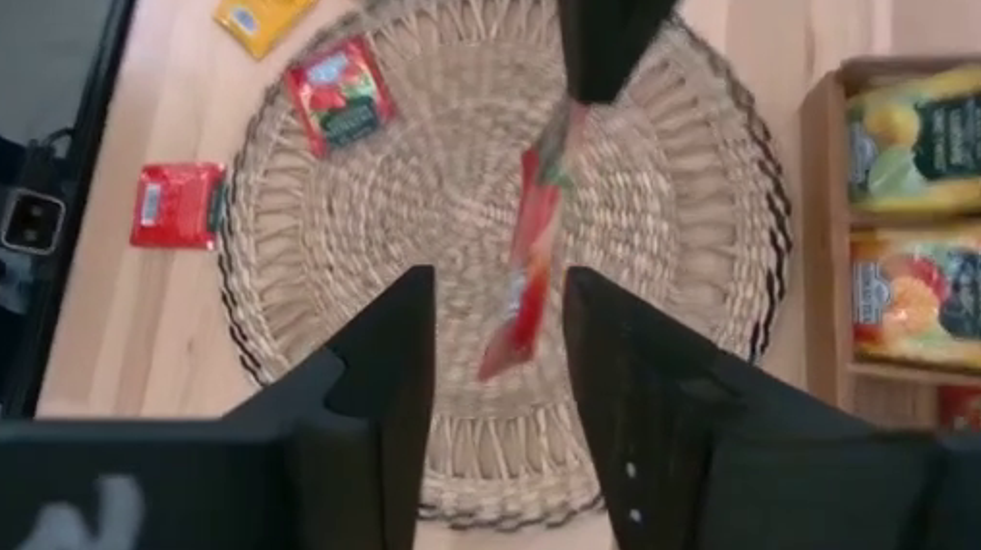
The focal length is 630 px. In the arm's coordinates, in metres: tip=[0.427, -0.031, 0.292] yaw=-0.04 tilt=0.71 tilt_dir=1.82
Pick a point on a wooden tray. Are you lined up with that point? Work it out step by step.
Wooden tray: pixel (835, 230)
Where the gripper would land if it went straight down: (562, 380)
Error right in the image ≈ 0.146 m
Error up in the image ≈ 0.073 m
Image right, in the arm's axes = (cos(yaw), sin(yaw)) = (cos(-0.04), sin(-0.04)) = (0.999, -0.040)
Image up, in the arm's axes = (-sin(yaw), cos(yaw)) = (0.040, 0.999)
Move = error right × image right + error up × image up = 0.146 × (0.999, -0.040) + 0.073 × (0.040, 0.999) = (0.149, 0.067) m
New position = tip + move = (0.427, -0.031) + (0.149, 0.067) = (0.576, 0.036) m
Length of the move = √(0.149² + 0.067²) = 0.163 m
Lined up (within 0.02 m)? 0.163 ≥ 0.02, so no
